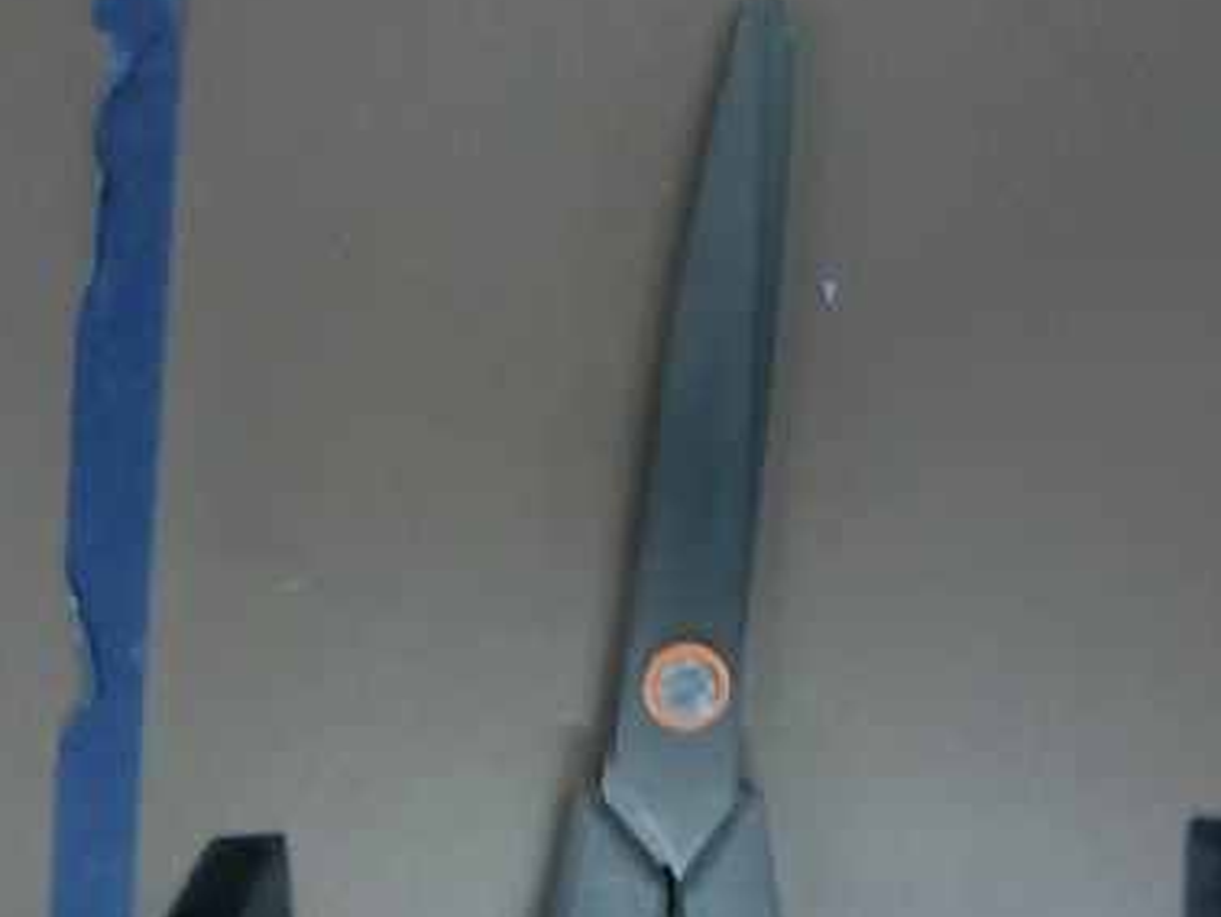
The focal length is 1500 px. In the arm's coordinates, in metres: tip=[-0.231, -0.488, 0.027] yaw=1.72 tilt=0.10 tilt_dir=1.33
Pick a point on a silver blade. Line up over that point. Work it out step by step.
Silver blade: pixel (668, 782)
Where the gripper would land: (701, 776)
Offset right in the image ≈ -0.004 m
Offset up in the image ≈ 0.000 m
Image right, in the arm's axes = (cos(yaw), sin(yaw)) = (cos(1.72), sin(1.72)) = (-0.149, 0.989)
Image up, in the arm's axes = (-sin(yaw), cos(yaw)) = (-0.989, -0.149)
Move = offset right × image right + offset up × image up = -0.004 × (-0.149, 0.989) + 0.000 × (-0.989, -0.149) = (0.001, -0.004) m
Target = tip + move = (-0.231, -0.488) + (0.001, -0.004) = (-0.230, -0.492) m
Distance to move = √(0.001² + (-0.004)²) = 0.004 m
Lined up before the move (within 0.02 m)? 0.004 < 0.02, so yes
